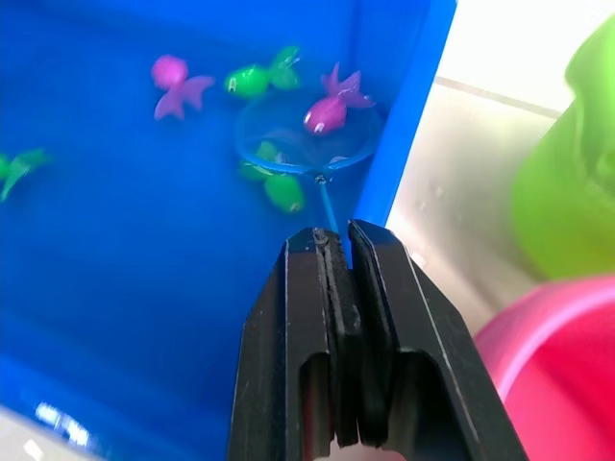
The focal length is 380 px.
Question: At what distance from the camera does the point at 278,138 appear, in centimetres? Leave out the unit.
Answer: 18.8

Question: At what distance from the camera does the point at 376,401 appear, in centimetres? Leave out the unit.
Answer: 6.1

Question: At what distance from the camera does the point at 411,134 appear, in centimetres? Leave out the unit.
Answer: 12.0

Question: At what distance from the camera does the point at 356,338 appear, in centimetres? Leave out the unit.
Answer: 6.2

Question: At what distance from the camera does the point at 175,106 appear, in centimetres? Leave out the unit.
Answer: 20.1

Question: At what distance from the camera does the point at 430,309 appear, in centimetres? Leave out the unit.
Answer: 6.2

